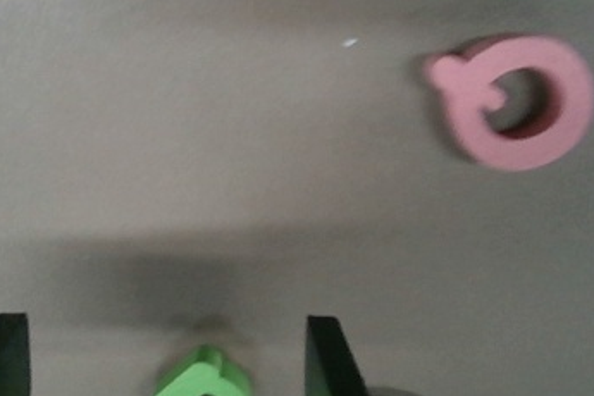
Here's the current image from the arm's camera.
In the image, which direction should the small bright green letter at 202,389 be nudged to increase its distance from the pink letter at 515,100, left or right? left
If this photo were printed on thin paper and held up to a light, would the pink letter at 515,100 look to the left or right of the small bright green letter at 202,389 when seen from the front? right
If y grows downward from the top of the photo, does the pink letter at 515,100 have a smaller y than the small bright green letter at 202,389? yes
